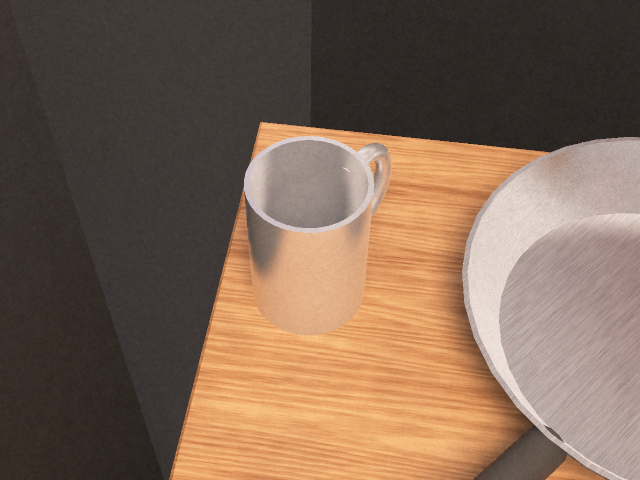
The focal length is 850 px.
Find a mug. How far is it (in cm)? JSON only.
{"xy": [312, 260], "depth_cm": 43.0}
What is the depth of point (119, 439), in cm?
92.8
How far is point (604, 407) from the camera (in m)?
0.455
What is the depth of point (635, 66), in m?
0.924
